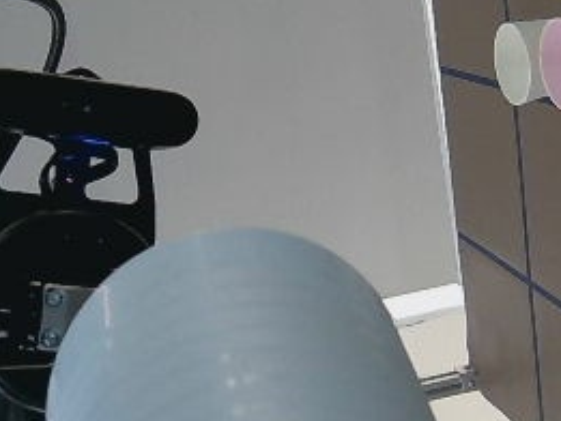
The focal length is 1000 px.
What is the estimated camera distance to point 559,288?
3.787ft

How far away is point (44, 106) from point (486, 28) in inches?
35.70

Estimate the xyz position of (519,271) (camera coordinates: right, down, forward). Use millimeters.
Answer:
(295, 77, 1266)

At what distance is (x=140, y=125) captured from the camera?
38.6 centimetres

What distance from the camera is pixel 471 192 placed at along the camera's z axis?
1.370 m

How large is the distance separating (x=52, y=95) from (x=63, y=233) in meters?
0.064

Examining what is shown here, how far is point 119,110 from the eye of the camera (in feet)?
1.261

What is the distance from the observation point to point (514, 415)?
1.382m

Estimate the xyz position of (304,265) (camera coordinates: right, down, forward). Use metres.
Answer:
(0.004, 0.009, 0.170)

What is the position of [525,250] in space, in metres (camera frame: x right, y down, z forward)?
(0.293, 0.049, 1.229)

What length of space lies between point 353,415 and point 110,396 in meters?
0.039

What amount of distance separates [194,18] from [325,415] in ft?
7.293

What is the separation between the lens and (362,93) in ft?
7.959

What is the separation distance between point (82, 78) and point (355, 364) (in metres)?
0.259

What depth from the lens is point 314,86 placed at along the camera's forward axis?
240.0 cm

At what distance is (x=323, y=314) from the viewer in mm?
159

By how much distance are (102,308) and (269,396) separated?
1.83 inches

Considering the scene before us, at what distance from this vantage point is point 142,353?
0.508 ft
